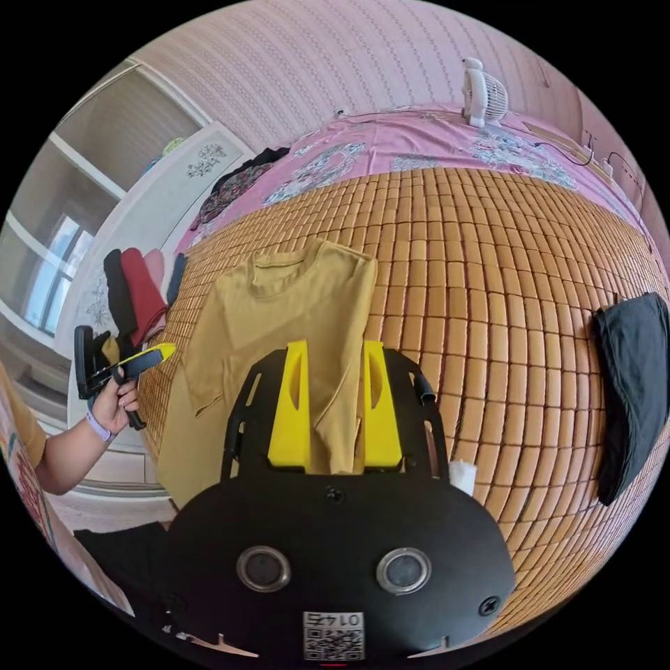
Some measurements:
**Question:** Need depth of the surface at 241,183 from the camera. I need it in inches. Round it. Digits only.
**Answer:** 30

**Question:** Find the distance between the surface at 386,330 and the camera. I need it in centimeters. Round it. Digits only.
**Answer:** 24

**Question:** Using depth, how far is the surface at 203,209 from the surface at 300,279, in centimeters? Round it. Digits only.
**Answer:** 119

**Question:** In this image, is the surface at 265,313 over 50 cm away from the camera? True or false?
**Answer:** False.

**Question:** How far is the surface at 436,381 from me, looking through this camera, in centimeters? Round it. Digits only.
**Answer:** 19

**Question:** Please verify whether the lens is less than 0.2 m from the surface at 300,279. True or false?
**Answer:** False.

